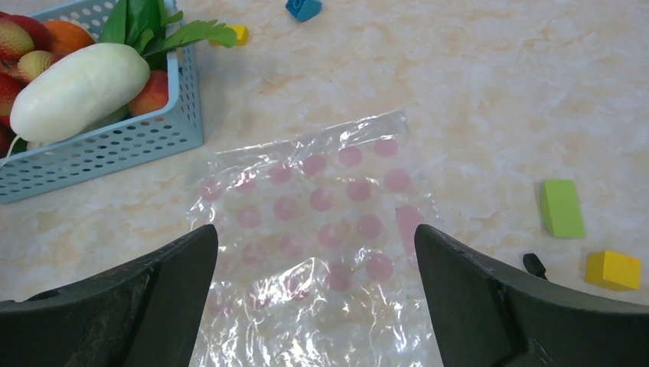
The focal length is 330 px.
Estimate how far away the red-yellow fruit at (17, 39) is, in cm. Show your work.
Physical span: about 3.2 cm
Edge pixels: (17, 24), (17, 60)
Span in pixels = 60 - 24 = 36 px
Distance = focal length * physical span / span in pixels = 330 * 3.2 / 36 = 29.3 cm
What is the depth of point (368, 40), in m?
0.42
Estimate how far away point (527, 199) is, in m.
0.32
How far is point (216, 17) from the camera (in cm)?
47.9
